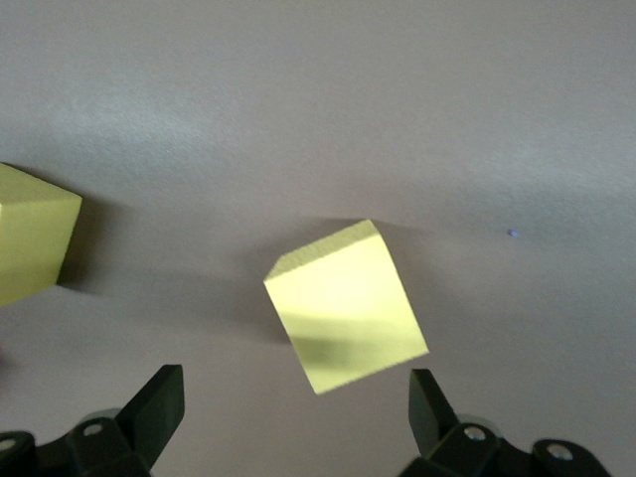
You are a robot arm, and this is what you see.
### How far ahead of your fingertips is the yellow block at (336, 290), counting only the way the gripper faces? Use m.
0.021 m

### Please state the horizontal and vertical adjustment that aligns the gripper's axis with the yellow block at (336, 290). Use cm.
1.7 cm to the right / 3.8 cm up

